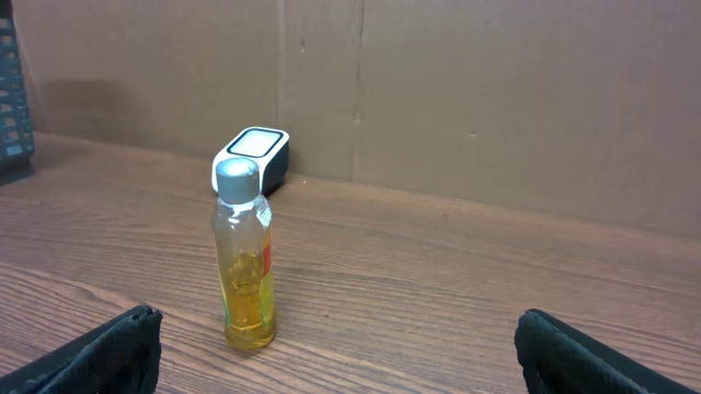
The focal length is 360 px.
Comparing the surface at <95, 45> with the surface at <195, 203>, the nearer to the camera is the surface at <195, 203>.
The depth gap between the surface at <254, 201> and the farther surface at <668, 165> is 246 millimetres.
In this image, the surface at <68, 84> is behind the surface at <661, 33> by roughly 310 millimetres.
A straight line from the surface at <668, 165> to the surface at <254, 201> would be 594 millimetres long.
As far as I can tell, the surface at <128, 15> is 666 millimetres from the camera.
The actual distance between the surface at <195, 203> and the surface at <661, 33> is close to 687 millimetres.
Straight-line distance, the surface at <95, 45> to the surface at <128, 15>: 111 millimetres.
